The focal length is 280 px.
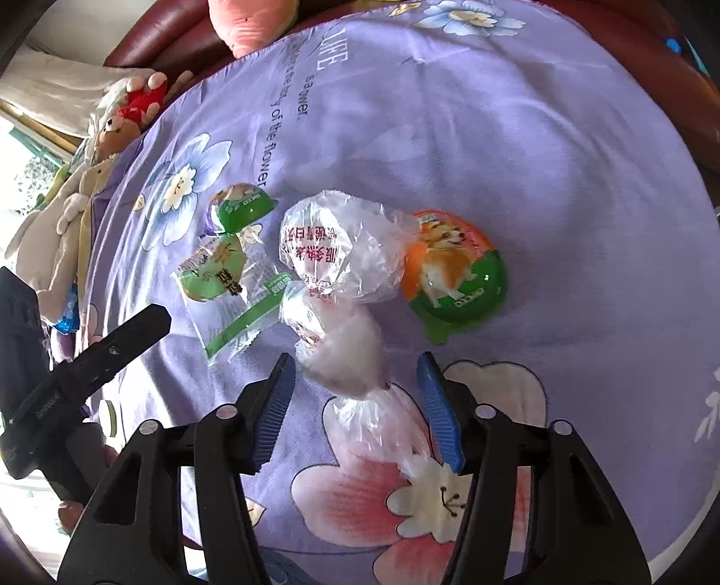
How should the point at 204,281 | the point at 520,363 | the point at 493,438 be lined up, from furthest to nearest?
the point at 204,281
the point at 520,363
the point at 493,438

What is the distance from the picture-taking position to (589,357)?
0.098 meters

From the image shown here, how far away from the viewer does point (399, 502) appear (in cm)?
11.5

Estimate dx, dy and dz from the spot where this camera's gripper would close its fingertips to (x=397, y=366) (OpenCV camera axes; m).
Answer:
(0.020, 0.002, 0.005)

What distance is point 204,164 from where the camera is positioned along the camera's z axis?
0.847 ft

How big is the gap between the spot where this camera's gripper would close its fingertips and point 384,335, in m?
0.022

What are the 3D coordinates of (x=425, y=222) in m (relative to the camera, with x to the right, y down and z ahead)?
(0.034, -0.034, 0.131)

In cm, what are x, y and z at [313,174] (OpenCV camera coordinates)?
(-3.1, -8.4, 18.8)

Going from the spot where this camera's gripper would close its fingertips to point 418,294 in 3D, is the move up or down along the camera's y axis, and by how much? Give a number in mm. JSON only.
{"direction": "up", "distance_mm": 35}

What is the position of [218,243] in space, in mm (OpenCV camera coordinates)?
(-88, -30, 159)

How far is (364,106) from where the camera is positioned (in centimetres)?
19.1

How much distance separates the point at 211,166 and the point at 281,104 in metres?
0.100

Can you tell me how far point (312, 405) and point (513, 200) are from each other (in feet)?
0.535

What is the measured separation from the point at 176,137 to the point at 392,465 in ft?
1.654

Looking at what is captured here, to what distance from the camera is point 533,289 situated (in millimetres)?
118

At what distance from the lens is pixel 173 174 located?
11.34 inches

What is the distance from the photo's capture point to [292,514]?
0.129 m

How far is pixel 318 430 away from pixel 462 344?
0.299 feet

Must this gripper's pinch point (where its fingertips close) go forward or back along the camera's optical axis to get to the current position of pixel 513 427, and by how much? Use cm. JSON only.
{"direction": "back", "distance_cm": 6.4}

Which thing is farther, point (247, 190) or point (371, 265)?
point (247, 190)

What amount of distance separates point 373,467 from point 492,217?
0.150m

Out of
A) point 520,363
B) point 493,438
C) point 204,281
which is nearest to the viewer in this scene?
point 493,438

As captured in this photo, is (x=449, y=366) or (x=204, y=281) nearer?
(x=449, y=366)

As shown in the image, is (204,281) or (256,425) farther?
(204,281)

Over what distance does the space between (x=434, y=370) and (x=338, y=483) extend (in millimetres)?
92

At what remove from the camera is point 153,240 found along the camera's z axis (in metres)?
0.264

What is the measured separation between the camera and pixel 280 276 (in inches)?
6.36
